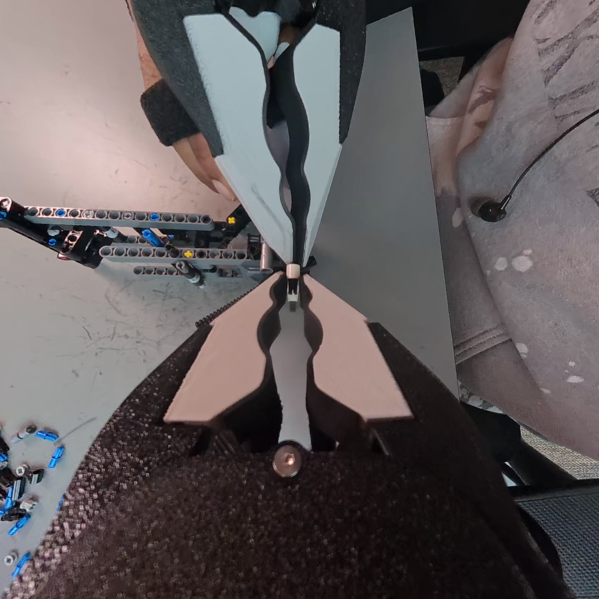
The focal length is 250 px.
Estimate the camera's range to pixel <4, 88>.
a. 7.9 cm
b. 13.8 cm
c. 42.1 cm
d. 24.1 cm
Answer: d
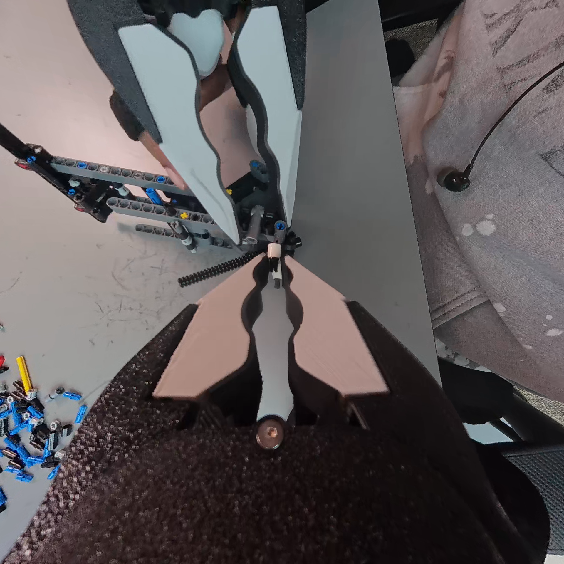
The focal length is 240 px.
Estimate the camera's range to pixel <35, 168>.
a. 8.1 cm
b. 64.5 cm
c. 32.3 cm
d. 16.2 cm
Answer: d
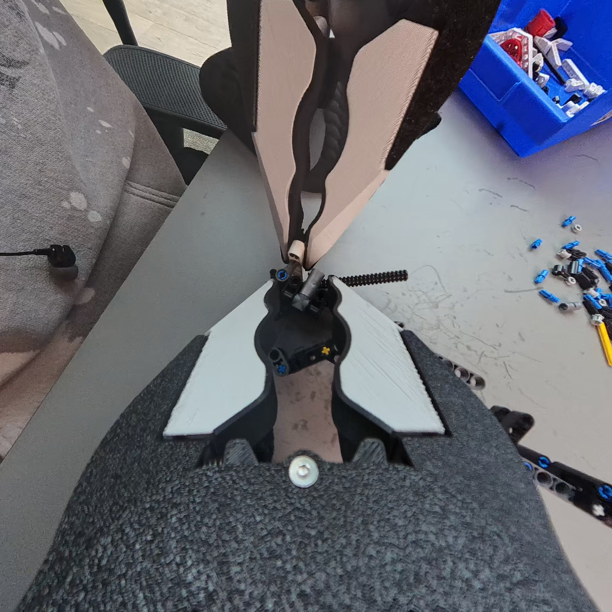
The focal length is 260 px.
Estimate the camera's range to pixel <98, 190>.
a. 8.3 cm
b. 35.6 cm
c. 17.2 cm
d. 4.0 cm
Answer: c
